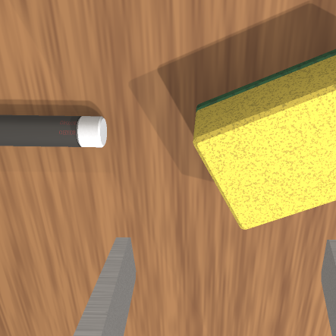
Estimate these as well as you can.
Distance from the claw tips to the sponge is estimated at 3.8 in.
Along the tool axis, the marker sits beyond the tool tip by 4.3 in.
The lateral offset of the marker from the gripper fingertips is 4.6 in to the left.
